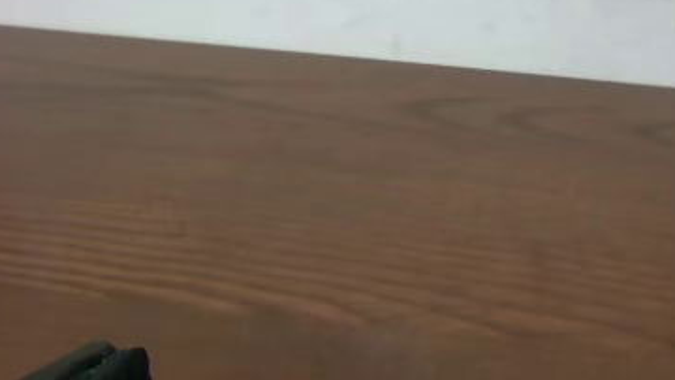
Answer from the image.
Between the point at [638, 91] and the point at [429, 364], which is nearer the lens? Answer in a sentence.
Of the point at [638, 91] and the point at [429, 364], the one nearer the lens is the point at [429, 364].
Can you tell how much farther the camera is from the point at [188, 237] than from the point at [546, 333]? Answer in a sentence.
Measured from the camera, the point at [188, 237] sits behind the point at [546, 333] by 7.4 cm.
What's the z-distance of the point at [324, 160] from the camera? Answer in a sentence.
The distance from the camera to the point at [324, 160] is 45.7 cm.
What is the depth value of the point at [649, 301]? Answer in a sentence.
The z-distance from the camera to the point at [649, 301] is 33.0 cm.
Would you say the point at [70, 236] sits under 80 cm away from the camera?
yes
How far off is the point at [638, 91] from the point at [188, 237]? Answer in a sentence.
The distance of the point at [188, 237] from the point at [638, 91] is about 43.6 cm.
